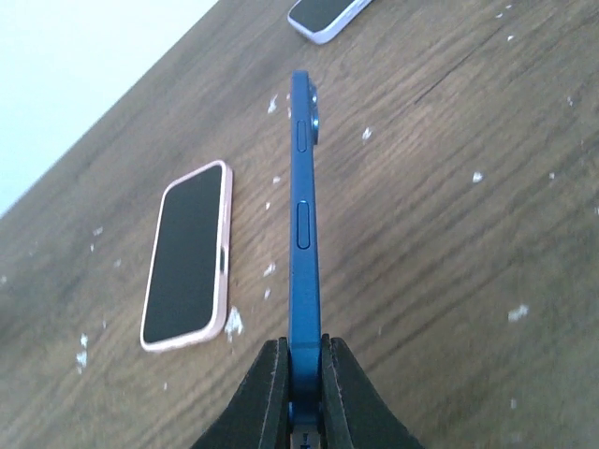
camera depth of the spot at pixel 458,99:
9 in.
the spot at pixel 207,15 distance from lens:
20 in.
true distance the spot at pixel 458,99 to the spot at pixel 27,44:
20 in.
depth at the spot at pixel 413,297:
8 in.
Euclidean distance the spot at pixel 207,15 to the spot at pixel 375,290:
19 in.
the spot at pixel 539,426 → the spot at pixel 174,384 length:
8 in.
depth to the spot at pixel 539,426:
6 in.
